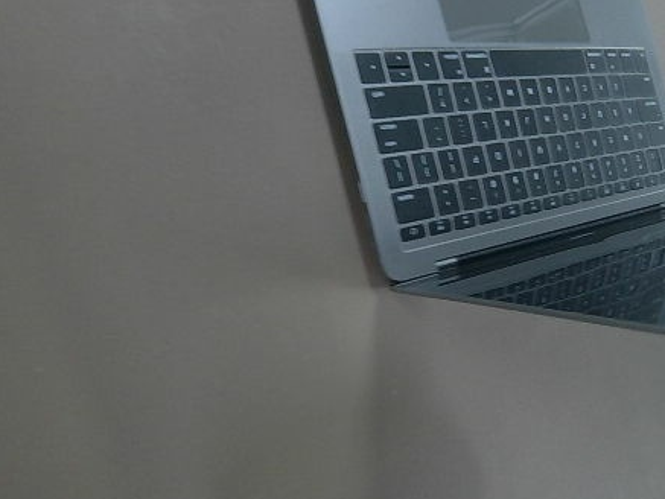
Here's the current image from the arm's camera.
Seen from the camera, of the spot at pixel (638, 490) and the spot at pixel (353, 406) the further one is the spot at pixel (638, 490).
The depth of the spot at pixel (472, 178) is 15.5 in.
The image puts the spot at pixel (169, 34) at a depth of 12.6 in.
